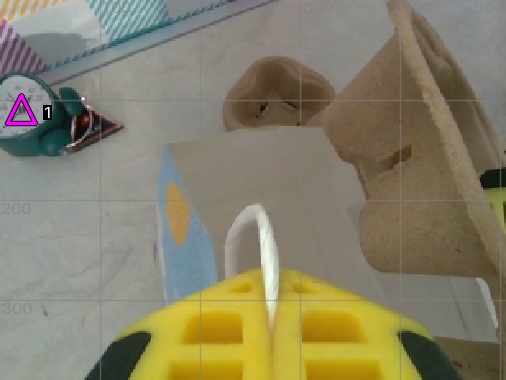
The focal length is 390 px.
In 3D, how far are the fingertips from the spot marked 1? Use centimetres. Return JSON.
{"estimate_cm": 43.7}
